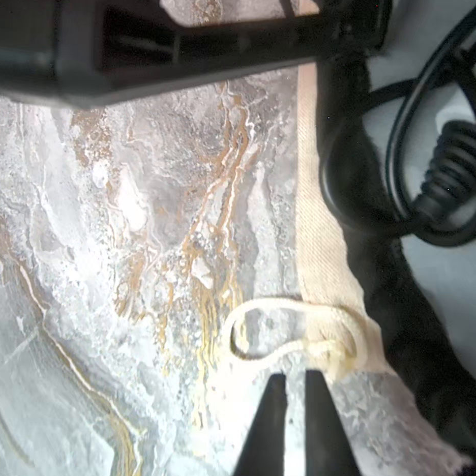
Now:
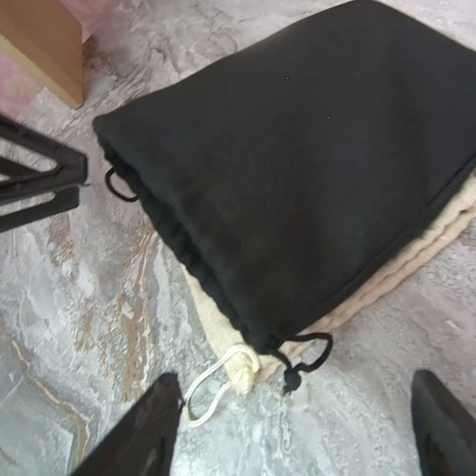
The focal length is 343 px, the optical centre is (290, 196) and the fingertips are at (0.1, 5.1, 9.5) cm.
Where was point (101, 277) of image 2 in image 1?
[157, 203]
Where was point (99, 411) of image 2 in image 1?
[156, 429]
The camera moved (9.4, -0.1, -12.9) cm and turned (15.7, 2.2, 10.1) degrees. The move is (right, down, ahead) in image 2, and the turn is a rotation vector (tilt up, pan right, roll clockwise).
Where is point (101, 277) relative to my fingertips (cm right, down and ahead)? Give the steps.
Same point in image 1: (157, 203)
Lens distortion: small, but non-square pixels can throw off triangulation
Depth by eye ≈ 30.4 cm
Right of the camera ≈ -16.7 cm
Down from the camera ≈ 6.7 cm
Offset = (right, down, depth) - fingertips = (-16.7, 6.7, 30.4) - (0.1, 5.1, 9.5) = (-16.8, 1.6, 20.9) cm
Between the fingers? no
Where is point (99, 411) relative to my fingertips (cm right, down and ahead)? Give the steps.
Same point in image 1: (156, 429)
Lens distortion: small
Without the rotation = (156, 429) rotated by (-15.7, -2.2, -10.1) degrees = (165, 641)
Shift in y = 641 - 411 = 230 px
Pixels from centre = 641 - 196 = 445 px
Depth = (focal length × move down - pixels from centre × move ahead) / shift = (343 × (-0.1) - 445 × (-12.9)) / 230 = (-34.3 - (-5740.5)) / 230 = 5706.2 / 230 = 24.8 cm
Right of the camera ≈ -13.8 cm
Down from the camera ≈ 14.5 cm
Offset = (right, down, depth) - fingertips = (-13.8, 14.5, 24.8) - (0.1, 5.1, 9.5) = (-13.9, 9.4, 15.3) cm
Between the fingers? no
